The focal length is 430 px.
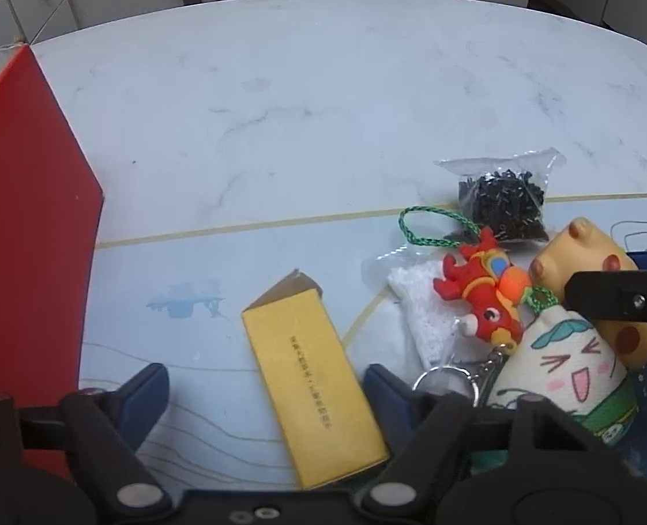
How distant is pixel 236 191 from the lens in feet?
0.754

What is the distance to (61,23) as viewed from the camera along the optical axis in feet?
2.454

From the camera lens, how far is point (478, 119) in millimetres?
272

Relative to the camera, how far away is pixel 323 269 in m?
0.204

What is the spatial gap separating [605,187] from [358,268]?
0.621 feet

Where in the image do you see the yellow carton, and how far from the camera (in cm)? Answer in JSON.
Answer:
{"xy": [315, 386], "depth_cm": 14.1}

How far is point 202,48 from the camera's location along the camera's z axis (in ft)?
1.047

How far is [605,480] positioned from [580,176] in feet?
0.811

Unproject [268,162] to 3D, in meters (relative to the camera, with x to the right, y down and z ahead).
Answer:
(-0.031, -0.058, 0.243)

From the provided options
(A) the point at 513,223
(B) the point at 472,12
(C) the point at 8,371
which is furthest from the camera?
(B) the point at 472,12

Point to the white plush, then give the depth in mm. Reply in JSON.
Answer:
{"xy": [566, 369], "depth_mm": 133}

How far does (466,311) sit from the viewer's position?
163 mm

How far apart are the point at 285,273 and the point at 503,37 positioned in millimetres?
330

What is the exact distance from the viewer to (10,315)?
12.2 centimetres

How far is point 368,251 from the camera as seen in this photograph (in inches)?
8.25

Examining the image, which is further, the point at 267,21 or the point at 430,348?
the point at 267,21

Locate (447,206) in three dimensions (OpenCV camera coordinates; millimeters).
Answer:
(68, -30, 227)

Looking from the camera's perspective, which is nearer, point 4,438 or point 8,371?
point 4,438

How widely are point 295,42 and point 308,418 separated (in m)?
0.299
